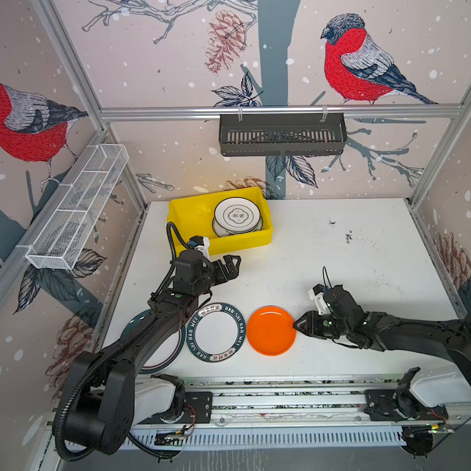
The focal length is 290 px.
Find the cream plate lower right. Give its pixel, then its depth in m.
(221, 231), 1.107 m
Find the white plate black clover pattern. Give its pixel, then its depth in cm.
(235, 214), 112.9 cm
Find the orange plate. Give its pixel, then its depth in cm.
(269, 333), 86.7 cm
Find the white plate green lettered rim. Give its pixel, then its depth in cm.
(217, 327), 89.0 cm
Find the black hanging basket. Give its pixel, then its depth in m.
(282, 135), 1.087 m
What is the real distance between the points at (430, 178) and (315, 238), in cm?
54.4
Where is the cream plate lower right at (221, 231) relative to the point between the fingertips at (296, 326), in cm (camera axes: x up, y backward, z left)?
28.3, -24.6, 26.5
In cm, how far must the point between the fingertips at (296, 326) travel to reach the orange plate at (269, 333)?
8.7
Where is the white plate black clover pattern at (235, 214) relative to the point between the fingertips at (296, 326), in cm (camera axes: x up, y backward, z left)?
35.1, -26.9, 21.3
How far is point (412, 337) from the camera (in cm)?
54.8
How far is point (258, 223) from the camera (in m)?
1.113
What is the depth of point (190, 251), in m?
0.702
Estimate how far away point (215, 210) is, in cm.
111.8
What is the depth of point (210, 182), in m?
1.223
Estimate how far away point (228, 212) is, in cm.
113.0
